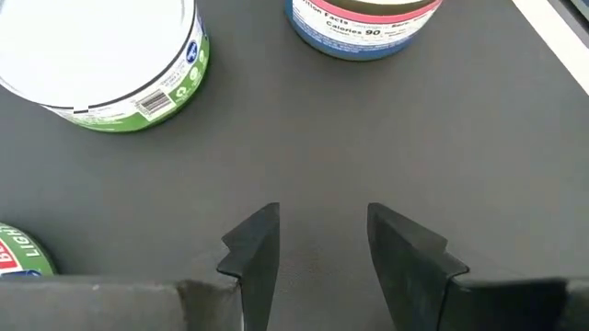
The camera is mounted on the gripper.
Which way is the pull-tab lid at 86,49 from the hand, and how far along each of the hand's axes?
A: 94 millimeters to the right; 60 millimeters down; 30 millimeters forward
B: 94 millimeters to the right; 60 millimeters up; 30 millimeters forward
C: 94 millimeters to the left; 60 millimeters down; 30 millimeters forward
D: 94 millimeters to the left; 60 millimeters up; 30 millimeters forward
D
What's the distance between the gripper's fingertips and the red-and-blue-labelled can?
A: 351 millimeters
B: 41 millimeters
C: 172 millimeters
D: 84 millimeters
D
